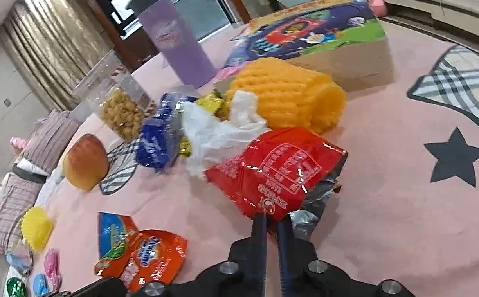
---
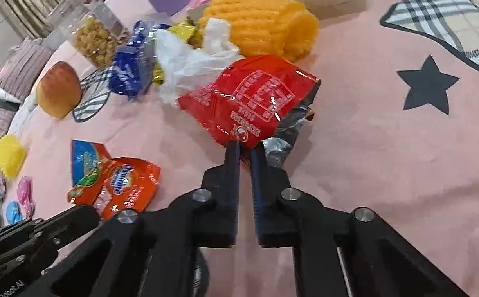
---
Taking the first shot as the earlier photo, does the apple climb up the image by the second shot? yes
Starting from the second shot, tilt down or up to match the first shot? up
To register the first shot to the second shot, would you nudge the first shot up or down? up
